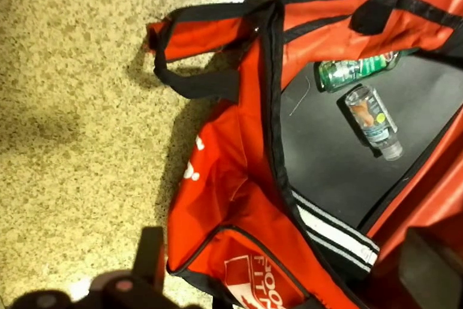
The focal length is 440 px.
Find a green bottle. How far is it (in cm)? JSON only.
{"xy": [337, 74], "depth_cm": 49.2}
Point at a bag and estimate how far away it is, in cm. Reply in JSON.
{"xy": [270, 249], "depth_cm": 40.7}
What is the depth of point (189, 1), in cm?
46.7
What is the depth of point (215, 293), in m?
0.57
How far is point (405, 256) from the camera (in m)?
0.16
